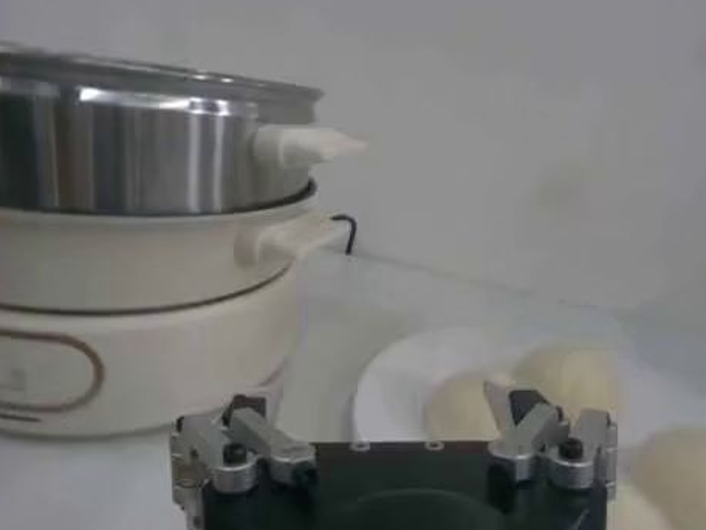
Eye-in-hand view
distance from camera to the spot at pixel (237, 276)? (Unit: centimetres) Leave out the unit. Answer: 31.0
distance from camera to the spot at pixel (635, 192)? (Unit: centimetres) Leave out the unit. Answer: 58.0
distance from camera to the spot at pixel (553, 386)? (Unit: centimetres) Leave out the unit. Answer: 33.1
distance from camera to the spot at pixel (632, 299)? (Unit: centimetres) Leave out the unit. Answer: 60.4
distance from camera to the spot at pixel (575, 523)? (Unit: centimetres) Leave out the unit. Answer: 12.9
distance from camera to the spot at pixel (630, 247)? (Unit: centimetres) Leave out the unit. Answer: 59.2
